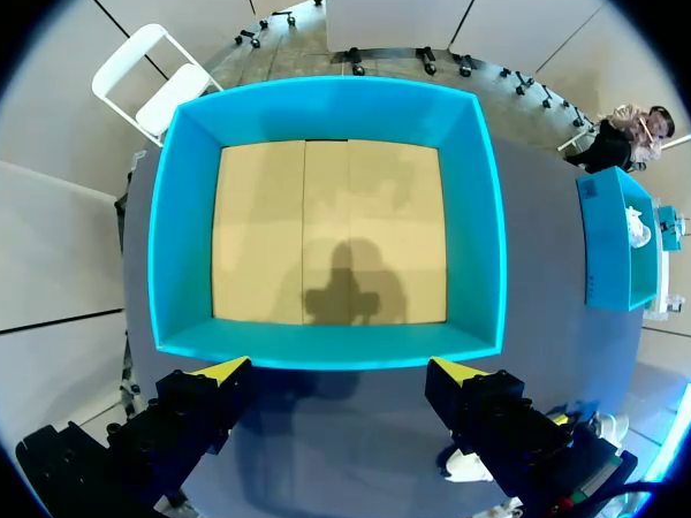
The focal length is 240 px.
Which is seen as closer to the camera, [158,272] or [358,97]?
[158,272]

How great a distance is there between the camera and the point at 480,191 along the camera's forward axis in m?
0.238

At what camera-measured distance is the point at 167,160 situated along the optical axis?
8.28 inches

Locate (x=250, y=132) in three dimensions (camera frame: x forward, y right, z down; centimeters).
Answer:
(31.2, -14.1, -19.1)

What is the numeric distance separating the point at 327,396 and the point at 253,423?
0.484 ft

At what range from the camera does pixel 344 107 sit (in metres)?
0.267

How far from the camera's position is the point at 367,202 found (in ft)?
1.128

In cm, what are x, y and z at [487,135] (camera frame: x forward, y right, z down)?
(21.4, 16.0, -14.1)

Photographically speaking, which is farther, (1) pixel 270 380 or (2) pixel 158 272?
(1) pixel 270 380

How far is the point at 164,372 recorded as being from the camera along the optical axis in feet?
1.081

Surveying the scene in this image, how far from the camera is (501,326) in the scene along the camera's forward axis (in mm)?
205

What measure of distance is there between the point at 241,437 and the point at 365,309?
336mm

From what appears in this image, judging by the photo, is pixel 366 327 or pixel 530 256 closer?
pixel 366 327

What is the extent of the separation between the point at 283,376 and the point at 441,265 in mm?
293

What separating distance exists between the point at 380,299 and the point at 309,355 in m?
0.151

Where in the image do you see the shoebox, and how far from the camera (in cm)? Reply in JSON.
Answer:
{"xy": [321, 96], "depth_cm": 24.3}

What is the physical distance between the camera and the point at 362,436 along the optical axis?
13.06 inches

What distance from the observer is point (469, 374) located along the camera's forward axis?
3.04 inches
